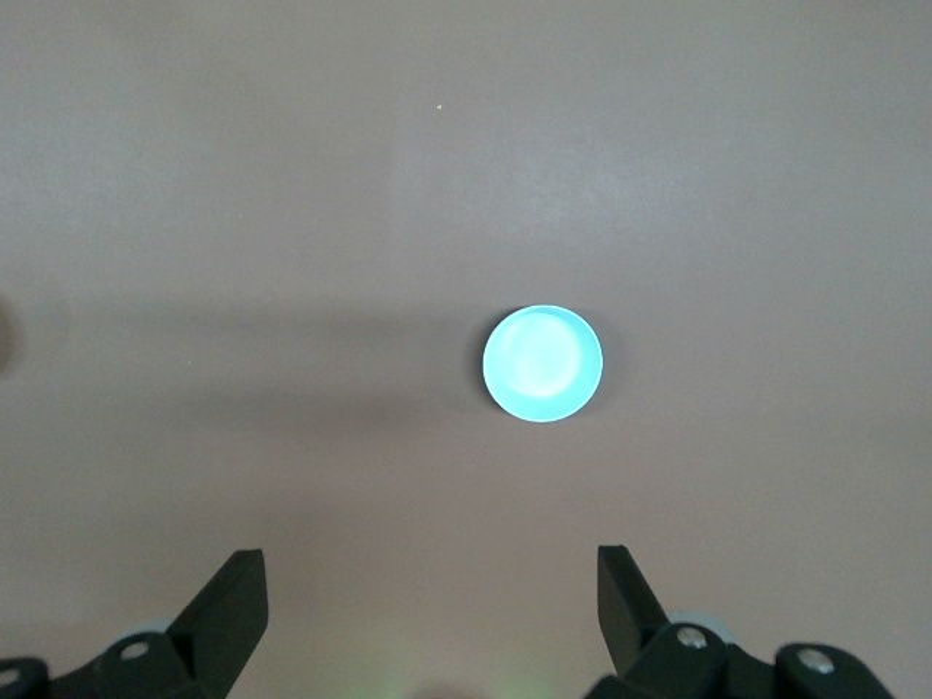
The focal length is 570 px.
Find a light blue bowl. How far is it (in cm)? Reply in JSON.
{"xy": [542, 360], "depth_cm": 59.4}
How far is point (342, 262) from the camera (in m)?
0.584
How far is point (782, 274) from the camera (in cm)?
57.9
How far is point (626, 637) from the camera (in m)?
0.121
